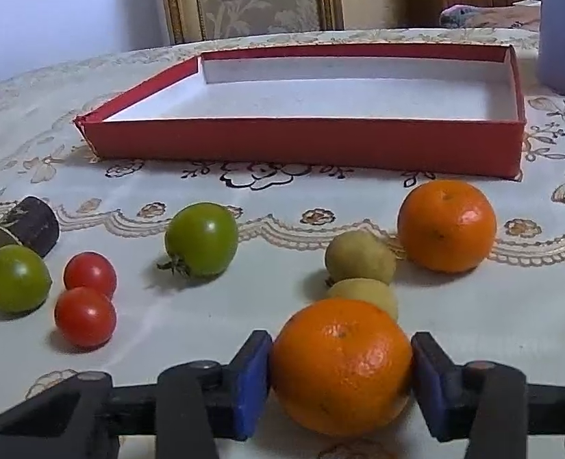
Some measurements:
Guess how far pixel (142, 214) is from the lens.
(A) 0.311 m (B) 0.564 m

(A)

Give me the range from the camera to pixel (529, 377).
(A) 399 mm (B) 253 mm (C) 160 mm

(C)

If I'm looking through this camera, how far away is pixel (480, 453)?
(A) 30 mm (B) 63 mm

(B)

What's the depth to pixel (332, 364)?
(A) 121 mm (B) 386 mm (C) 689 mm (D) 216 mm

(A)

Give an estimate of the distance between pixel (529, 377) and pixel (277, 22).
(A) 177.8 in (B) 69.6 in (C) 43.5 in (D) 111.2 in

(C)

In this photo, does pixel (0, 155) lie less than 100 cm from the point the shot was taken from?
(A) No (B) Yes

(B)

